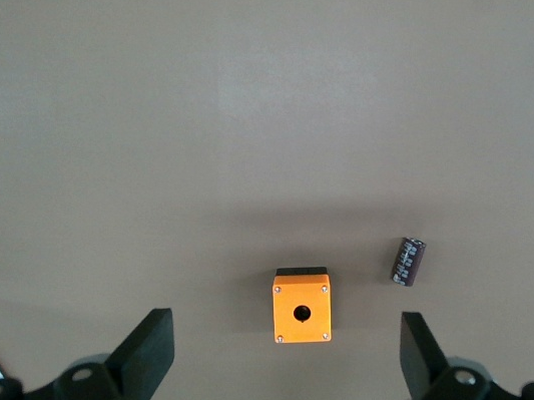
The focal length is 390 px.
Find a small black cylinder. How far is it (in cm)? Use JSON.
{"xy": [412, 249], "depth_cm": 52.3}
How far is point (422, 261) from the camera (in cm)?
54.7
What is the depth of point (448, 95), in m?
0.518
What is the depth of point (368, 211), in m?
0.535
